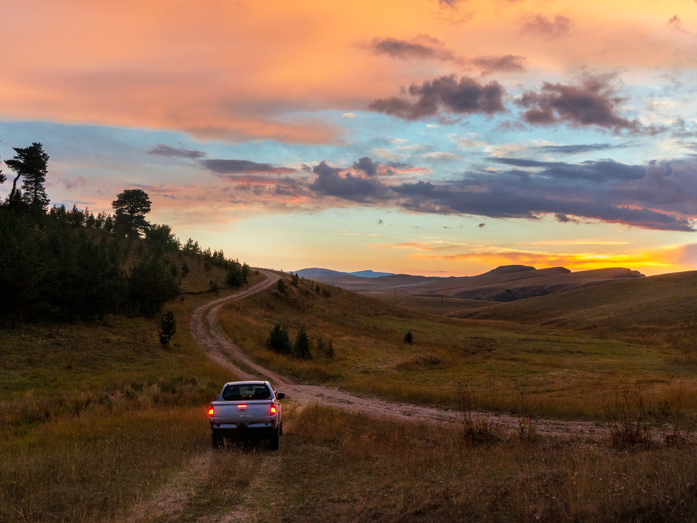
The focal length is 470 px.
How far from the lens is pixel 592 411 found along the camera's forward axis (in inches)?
778

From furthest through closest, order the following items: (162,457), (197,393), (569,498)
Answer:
1. (197,393)
2. (162,457)
3. (569,498)

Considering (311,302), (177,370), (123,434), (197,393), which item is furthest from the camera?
(311,302)

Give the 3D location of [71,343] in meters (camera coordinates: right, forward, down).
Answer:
(-20.57, 33.16, 6.08)

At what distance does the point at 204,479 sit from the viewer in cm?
1056

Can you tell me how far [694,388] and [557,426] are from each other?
1297 cm

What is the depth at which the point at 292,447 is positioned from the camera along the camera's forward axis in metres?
14.6

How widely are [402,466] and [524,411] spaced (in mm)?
11415

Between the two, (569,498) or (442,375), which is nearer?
(569,498)

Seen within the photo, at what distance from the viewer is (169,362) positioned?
32950 millimetres

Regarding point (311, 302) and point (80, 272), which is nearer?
point (80, 272)

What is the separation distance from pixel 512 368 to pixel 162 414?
31.3 m

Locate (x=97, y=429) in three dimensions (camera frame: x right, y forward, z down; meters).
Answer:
(-8.47, 15.11, 5.69)

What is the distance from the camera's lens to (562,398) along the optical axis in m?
25.0

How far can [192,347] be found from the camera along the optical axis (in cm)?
4013

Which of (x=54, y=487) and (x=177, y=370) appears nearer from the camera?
(x=54, y=487)

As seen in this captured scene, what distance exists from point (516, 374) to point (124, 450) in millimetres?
32132

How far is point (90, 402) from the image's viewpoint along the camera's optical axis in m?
20.5

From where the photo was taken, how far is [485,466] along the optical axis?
10365 millimetres

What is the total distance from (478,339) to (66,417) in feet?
172

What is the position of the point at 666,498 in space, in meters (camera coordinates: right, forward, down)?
(4.11, 6.28, 3.08)

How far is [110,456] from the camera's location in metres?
11.7

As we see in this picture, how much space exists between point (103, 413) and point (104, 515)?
12383 millimetres
